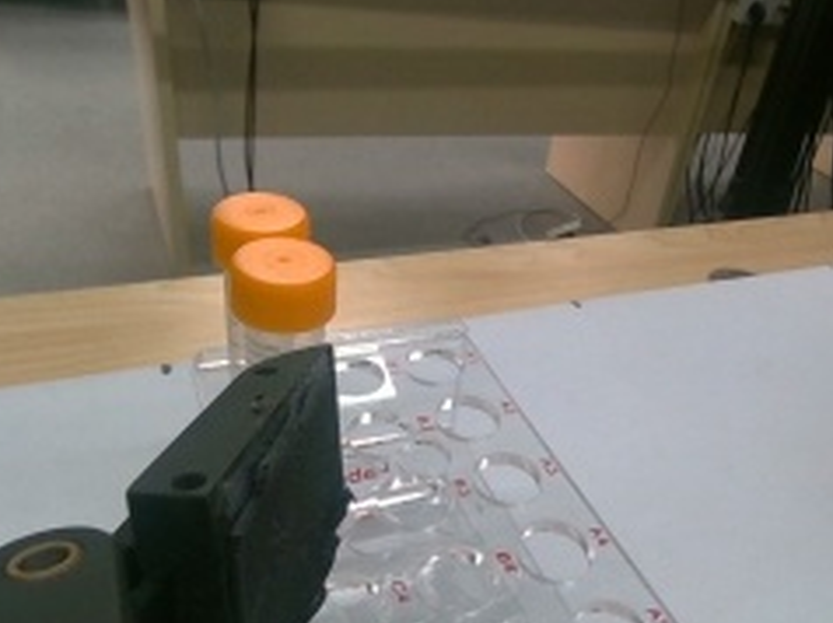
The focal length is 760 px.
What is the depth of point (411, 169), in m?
2.24
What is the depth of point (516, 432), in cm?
20.2
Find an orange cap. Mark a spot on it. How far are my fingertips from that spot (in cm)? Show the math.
Where the fingertips would meet: pixel (584, 398), depth ≈ 11.2 cm
Orange cap: pixel (285, 271), depth ≈ 14.9 cm
Forward = object depth - fingertip depth = 14.9 - 11.2 = 3.7 cm
Right of the fingertips ≈ -5.5 cm
Down from the fingertips ≈ -2.4 cm
Total distance = √(forward² + right² + down²) = √(3.7² + (-5.5)² + (-2.4)²) = 7.0 cm
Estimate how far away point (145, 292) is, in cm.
38.2
